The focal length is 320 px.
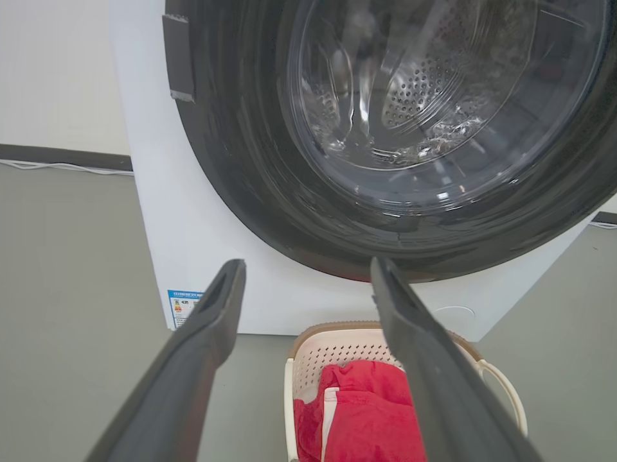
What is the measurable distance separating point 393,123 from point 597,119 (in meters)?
0.208

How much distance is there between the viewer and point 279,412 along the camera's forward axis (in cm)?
49.2

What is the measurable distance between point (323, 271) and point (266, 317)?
16.6 cm

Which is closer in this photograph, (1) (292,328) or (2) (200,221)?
(2) (200,221)

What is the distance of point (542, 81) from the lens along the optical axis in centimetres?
32.3

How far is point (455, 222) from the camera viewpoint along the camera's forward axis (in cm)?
38.3

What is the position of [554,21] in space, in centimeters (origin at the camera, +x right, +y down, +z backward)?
(23.3, -19.9, -28.8)

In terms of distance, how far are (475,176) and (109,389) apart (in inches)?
24.42

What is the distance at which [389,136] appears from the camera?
365 millimetres

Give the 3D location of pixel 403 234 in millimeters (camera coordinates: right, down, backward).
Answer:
(117, 4, -385)

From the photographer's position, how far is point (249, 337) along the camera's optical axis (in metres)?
0.596

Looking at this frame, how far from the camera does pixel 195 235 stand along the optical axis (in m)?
0.401

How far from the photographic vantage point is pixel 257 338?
599mm

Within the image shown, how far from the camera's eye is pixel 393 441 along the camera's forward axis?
1.357 ft

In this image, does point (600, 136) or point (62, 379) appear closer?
point (600, 136)

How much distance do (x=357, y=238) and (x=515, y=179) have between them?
0.198 m

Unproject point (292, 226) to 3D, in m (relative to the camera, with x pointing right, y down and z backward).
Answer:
(-0.018, -0.006, -0.362)

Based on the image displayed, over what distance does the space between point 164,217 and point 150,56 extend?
7.03 inches

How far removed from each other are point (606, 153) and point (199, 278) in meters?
0.507

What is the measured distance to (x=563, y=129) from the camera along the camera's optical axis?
1.097ft
